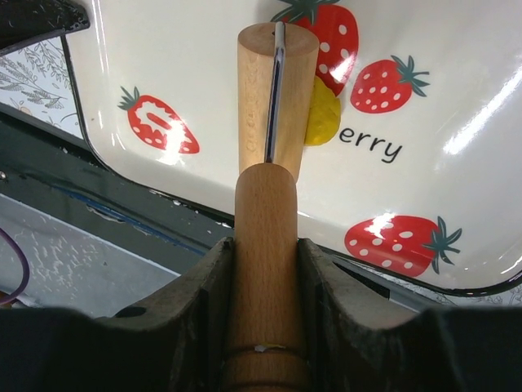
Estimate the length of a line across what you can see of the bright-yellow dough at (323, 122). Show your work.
Real size ~ 3.4 cm
Edge pixels: (320, 144), (329, 89)
Size in the image = sqrt((329 - 320)**2 + (144 - 89)**2) = 56 px
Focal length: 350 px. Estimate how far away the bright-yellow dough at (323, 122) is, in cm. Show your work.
Depth = focal length * real size / size in the image = 350 * 3.4 / 56 = 21.2 cm
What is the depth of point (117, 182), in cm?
33.5
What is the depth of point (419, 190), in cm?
24.6
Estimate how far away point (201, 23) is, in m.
0.208
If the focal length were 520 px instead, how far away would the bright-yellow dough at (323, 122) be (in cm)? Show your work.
Depth = focal length * real size / size in the image = 520 * 3.4 / 56 = 31.6 cm
